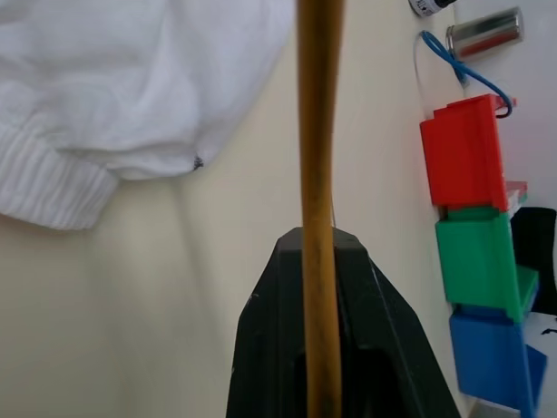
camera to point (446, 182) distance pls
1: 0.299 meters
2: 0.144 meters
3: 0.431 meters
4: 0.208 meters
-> 3: 0.431 meters
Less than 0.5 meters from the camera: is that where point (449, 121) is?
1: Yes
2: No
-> 1: Yes
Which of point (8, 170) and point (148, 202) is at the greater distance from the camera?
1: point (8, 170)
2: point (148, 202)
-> 2: point (148, 202)
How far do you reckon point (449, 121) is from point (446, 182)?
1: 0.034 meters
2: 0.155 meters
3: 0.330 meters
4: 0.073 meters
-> 4: 0.073 meters
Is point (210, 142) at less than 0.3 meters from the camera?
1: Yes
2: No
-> 1: Yes
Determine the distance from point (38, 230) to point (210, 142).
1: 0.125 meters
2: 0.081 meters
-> 2: 0.081 meters
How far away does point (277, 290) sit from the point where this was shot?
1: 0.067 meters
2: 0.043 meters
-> 1: 0.067 meters
